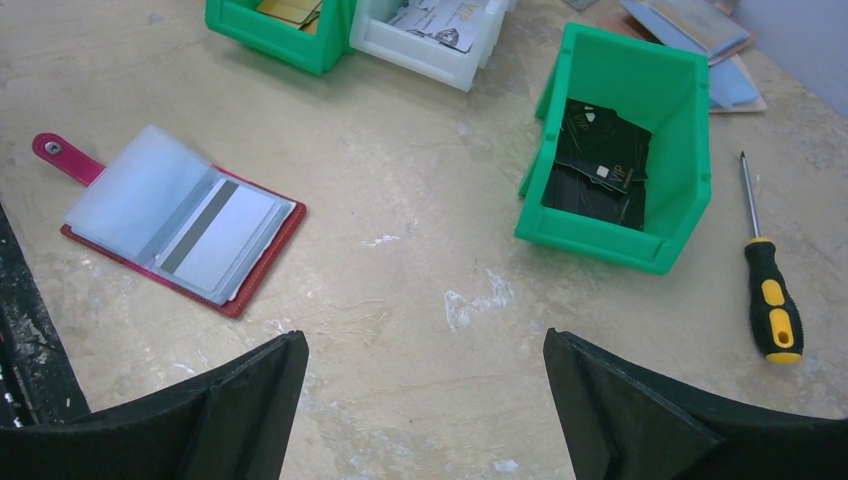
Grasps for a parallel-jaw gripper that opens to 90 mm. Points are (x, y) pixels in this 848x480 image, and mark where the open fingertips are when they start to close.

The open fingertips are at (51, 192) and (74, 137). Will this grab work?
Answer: Yes

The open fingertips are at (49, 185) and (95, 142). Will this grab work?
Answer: Yes

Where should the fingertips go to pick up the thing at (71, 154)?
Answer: [[41, 196], [100, 132]]

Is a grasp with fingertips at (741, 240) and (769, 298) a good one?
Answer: No

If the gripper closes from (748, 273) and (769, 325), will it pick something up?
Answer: No

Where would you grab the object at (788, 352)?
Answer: [[727, 273], [782, 265]]

